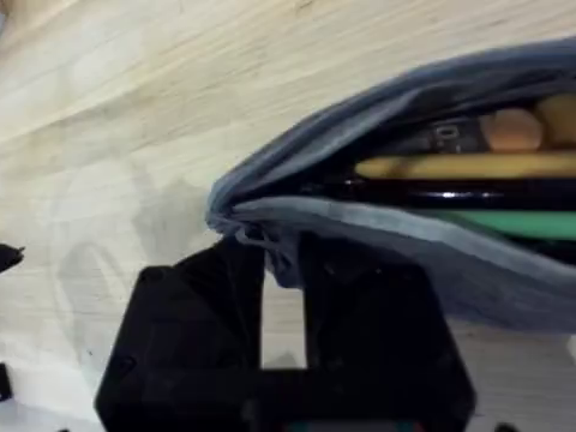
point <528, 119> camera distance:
7.3 inches
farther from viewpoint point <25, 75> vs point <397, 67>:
point <25, 75>
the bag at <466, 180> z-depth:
7.5 inches
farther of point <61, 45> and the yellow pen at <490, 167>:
point <61, 45>
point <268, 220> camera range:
7.1 inches
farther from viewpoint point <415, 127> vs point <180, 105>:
point <180, 105>
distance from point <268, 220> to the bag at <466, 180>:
3.4 inches
